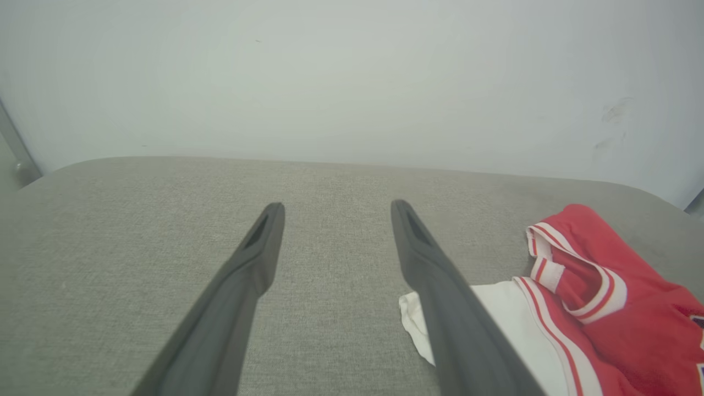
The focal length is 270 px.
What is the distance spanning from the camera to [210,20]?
47.5 cm

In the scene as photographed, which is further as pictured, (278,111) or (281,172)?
(278,111)

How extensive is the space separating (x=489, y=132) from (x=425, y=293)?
66.8 centimetres

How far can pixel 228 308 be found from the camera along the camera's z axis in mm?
64

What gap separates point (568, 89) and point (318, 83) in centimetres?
56.8

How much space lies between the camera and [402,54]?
0.531 metres

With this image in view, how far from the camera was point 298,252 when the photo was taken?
0.265 meters

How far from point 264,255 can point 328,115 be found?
0.537 m

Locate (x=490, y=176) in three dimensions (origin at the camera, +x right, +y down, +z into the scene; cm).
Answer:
(24.8, -2.4, 47.3)

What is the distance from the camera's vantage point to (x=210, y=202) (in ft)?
1.059

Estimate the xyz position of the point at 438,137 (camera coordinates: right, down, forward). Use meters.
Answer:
(0.208, -0.125, 0.633)

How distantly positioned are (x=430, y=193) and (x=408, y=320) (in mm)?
209

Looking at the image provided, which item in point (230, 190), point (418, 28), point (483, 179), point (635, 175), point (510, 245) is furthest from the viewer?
point (635, 175)

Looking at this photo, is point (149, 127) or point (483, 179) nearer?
point (483, 179)

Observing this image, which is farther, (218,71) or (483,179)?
(218,71)

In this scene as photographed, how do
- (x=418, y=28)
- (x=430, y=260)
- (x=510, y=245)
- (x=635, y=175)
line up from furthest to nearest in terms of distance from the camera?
1. (x=635, y=175)
2. (x=418, y=28)
3. (x=510, y=245)
4. (x=430, y=260)

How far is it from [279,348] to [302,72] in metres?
0.490

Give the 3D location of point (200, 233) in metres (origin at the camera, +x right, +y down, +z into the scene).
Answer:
(-0.154, 0.045, 0.276)

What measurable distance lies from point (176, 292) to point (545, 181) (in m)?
0.571

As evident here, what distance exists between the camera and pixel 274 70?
0.527 metres

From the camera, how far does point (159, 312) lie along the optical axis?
0.668ft

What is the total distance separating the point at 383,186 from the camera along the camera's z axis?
0.390 metres

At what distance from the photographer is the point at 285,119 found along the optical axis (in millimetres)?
580
